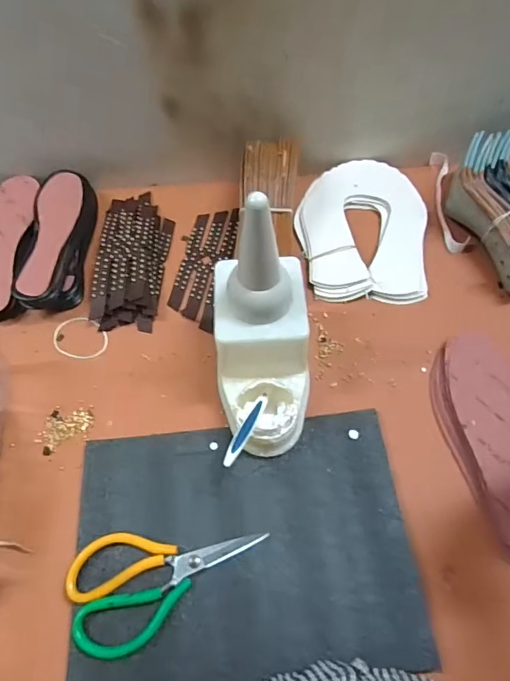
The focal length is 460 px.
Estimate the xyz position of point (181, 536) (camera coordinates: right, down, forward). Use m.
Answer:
(-0.075, 0.202, 0.472)

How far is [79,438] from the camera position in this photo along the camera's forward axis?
1.744ft

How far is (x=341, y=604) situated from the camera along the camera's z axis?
1.443ft

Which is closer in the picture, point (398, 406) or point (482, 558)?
point (482, 558)

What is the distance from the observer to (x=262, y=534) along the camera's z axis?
0.47 m

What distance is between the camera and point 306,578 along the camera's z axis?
1.485 feet

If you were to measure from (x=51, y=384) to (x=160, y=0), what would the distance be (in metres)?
0.47

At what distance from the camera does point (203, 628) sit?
0.43 meters

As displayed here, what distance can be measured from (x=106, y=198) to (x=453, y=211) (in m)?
0.52

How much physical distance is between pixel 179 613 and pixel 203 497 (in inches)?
4.22

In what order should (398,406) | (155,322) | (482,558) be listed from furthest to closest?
(155,322)
(398,406)
(482,558)

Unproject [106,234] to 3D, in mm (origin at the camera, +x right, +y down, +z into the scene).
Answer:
(-210, -150, 649)

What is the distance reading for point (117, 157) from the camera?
67.3cm

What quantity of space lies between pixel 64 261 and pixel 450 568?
578 mm

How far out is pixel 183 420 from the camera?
0.54m

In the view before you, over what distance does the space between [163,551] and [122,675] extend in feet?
0.35

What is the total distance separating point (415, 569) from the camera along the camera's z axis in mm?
445

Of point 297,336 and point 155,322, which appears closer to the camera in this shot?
point 297,336

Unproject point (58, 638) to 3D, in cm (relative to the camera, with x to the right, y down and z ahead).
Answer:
(-19.0, 28.8, 44.4)

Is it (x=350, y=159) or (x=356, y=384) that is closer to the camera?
(x=356, y=384)

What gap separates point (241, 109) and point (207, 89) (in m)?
0.05

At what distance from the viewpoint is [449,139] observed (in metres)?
0.72

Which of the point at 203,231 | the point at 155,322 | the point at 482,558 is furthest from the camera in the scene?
the point at 203,231
